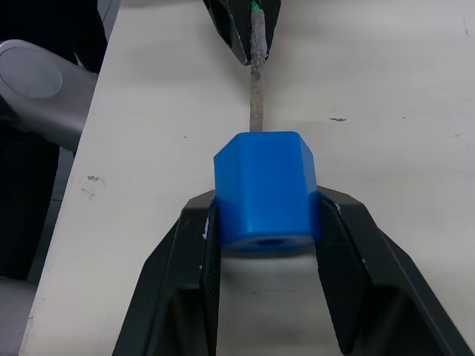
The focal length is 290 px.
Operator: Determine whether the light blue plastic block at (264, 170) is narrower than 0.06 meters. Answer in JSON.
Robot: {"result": true}
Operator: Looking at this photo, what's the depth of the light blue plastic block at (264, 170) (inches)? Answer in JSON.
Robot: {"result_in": 3.1}
